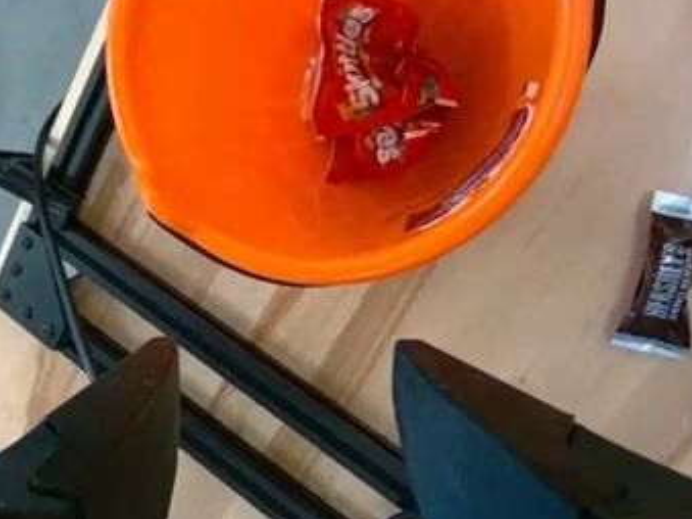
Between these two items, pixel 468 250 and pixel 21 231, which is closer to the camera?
pixel 468 250

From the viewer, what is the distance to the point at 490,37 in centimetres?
28.8

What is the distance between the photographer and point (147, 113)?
251 millimetres

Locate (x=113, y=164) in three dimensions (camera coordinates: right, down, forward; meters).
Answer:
(-0.145, -0.060, 0.396)

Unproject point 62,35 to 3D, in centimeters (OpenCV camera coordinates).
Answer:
(-59.7, -47.4, 130.9)

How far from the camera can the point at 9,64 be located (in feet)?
4.425

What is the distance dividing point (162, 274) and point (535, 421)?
0.343m

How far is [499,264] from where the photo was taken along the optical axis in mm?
351

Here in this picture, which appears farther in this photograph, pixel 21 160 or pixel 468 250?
pixel 21 160

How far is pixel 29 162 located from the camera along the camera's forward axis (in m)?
0.388

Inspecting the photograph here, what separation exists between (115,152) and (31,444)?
0.359m

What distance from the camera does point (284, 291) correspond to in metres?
0.379

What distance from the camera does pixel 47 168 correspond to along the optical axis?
38.9cm

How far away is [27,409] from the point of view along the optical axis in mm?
430

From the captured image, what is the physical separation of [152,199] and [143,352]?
15.3 centimetres

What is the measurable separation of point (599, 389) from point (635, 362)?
21 millimetres

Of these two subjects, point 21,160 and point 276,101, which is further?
point 21,160

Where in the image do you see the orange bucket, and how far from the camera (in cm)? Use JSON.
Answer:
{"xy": [223, 82], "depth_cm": 29.6}
